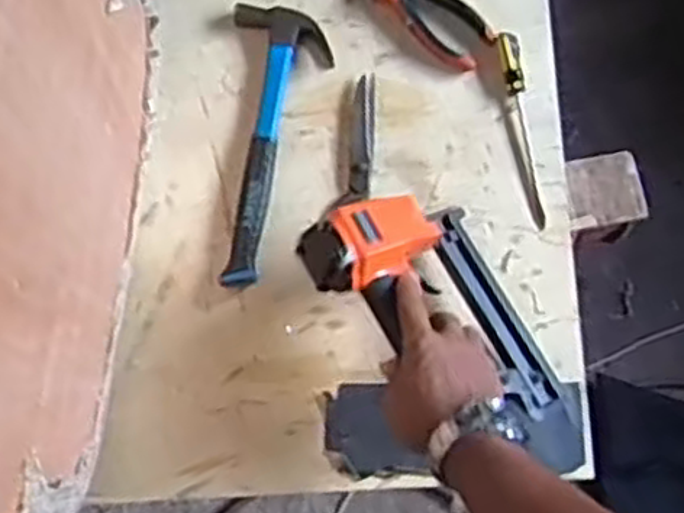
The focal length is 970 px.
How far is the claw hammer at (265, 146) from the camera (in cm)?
89.4
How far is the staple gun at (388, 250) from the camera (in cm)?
78.7
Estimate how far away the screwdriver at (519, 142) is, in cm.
90.2
